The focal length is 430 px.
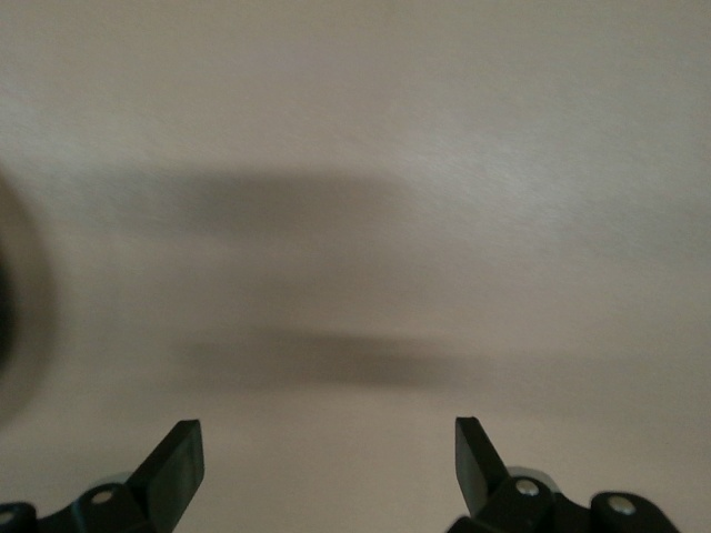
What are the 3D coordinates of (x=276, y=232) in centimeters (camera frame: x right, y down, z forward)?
(-4.1, -1.8, 21.8)

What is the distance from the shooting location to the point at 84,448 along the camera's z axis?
250 mm

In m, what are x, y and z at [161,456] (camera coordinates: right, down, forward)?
(-0.056, 0.054, 0.122)

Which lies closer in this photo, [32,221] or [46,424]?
[32,221]

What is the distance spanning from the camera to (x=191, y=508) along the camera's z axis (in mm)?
255

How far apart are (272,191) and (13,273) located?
150mm

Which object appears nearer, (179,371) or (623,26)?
(623,26)

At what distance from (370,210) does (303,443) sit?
0.137 metres

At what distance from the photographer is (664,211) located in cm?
20.6

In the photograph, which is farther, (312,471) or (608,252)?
(312,471)

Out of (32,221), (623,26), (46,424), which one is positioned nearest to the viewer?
(623,26)

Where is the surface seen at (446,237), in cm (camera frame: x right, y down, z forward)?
(4.4, -1.6, 21.4)

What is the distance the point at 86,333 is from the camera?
235mm

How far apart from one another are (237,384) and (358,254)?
99 mm

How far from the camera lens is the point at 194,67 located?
203 mm

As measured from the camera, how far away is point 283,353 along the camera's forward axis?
231mm

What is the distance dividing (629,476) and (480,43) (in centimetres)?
24.3

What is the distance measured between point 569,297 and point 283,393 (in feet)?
0.522

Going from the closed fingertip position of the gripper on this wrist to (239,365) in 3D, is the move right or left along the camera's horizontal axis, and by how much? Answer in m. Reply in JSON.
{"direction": "left", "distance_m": 0.054}

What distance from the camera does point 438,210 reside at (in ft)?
0.693

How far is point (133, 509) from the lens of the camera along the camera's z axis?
0.322 feet

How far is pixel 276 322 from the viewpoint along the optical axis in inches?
8.96

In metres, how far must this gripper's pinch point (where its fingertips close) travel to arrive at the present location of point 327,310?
0.072

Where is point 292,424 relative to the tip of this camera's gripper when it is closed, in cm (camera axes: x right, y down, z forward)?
(-2.6, 2.8, 7.7)

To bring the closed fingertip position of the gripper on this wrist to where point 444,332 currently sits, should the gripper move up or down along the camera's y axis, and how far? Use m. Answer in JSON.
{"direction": "up", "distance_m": 0.026}

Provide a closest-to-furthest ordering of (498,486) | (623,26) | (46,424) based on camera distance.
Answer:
1. (498,486)
2. (623,26)
3. (46,424)

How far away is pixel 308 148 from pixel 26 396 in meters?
0.216
